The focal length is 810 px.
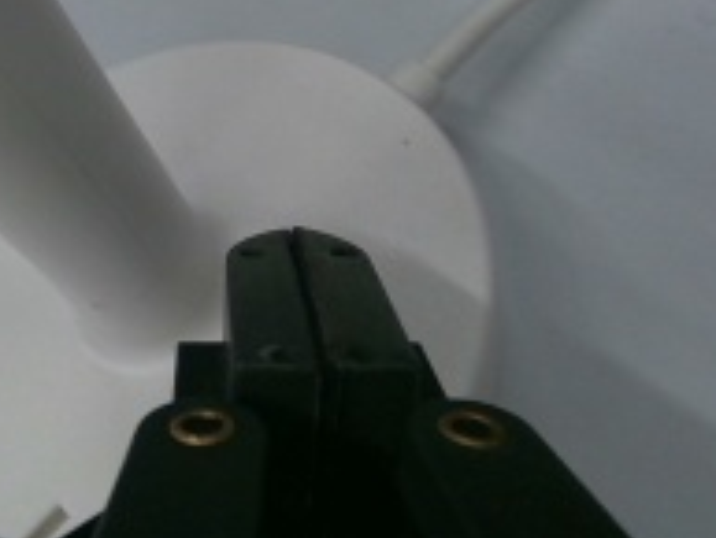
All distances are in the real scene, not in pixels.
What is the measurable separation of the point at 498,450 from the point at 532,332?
0.075 m

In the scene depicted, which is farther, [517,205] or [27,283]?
[517,205]

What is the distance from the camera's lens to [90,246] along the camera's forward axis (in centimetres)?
9.6

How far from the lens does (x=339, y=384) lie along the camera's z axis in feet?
0.245

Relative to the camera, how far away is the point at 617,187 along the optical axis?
153 millimetres

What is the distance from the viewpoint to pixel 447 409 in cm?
7.4

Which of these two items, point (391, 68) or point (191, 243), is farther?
point (391, 68)

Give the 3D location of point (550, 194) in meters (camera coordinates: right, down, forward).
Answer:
(0.034, -0.014, 0.155)

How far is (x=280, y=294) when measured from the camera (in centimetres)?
8.6

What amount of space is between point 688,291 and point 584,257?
1.6 centimetres

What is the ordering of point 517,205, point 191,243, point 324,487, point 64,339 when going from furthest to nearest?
point 517,205
point 64,339
point 191,243
point 324,487

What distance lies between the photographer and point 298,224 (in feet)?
0.411

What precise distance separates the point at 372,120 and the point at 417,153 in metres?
0.010

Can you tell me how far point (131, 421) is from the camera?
11.3cm

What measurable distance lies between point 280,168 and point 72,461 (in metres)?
0.056

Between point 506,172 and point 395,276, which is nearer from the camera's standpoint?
point 395,276

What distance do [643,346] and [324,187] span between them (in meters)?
0.057

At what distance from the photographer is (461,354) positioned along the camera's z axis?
0.110 metres

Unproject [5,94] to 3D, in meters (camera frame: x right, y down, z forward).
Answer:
(-0.034, -0.017, 0.073)

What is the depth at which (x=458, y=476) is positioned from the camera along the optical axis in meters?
0.066

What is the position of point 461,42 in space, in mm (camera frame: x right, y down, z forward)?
(20, -45, 164)

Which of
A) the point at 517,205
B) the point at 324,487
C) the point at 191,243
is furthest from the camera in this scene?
the point at 517,205

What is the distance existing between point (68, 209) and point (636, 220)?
100mm
